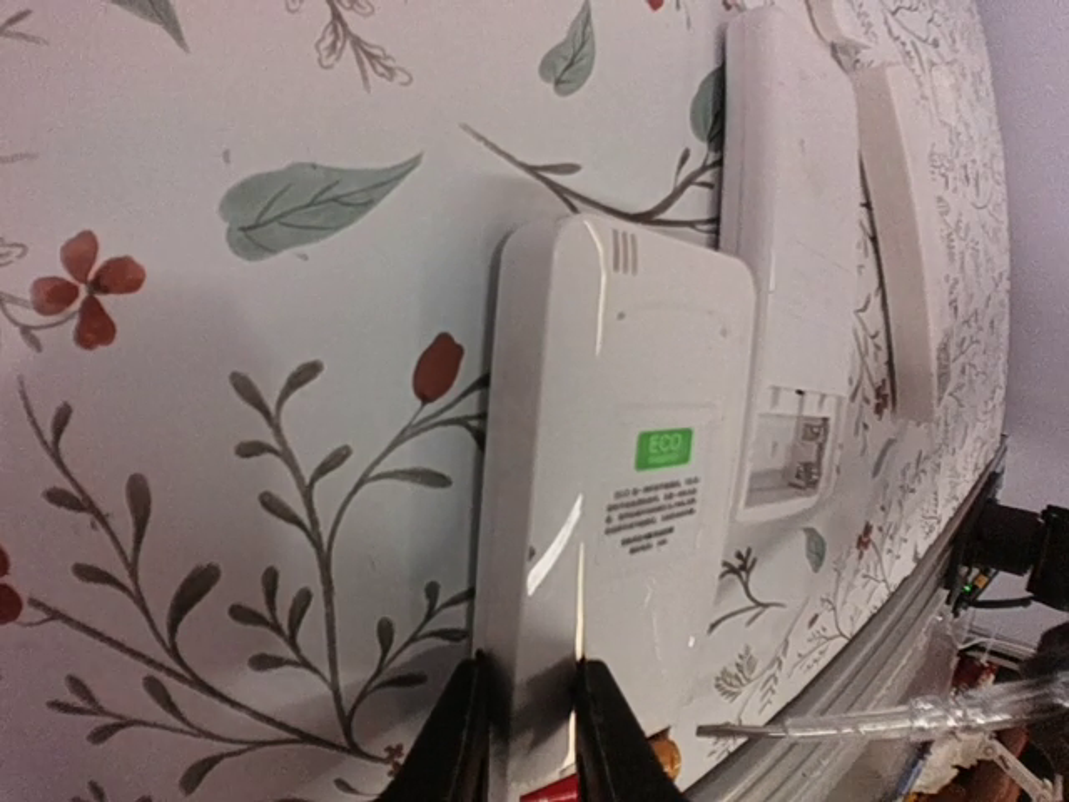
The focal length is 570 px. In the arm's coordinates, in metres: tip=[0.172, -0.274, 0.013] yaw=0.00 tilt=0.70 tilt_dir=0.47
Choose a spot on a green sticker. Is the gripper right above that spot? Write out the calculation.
Green sticker: pixel (662, 450)
Spot straight below the gripper: (495, 654)
Offset right in the image ≈ 0.024 m
Offset up in the image ≈ 0.041 m
Image right, in the arm's axes = (cos(yaw), sin(yaw)) = (cos(0.00), sin(0.00)) = (1.000, 0.000)
Image up, in the arm's axes = (-sin(yaw), cos(yaw)) = (0.000, 1.000)
Move = offset right * image right + offset up * image up = 0.024 * (1.000, 0.000) + 0.041 * (0.000, 1.000) = (0.024, 0.041) m
Goal = tip + move = (0.172, -0.274) + (0.024, 0.041) = (0.196, -0.233) m
Length of the move = sqrt(0.024^2 + 0.041^2) = 0.048 m
Lined up (within 0.02 m)? 0.048 >= 0.02, so no
